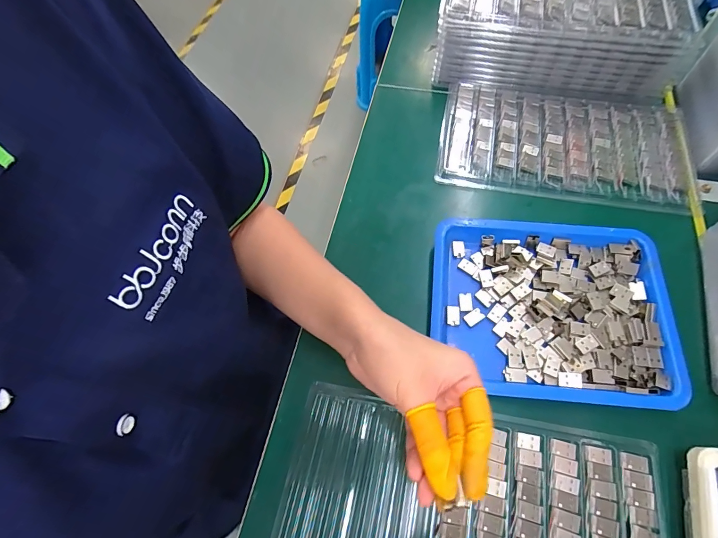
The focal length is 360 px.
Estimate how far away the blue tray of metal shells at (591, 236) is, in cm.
34.1
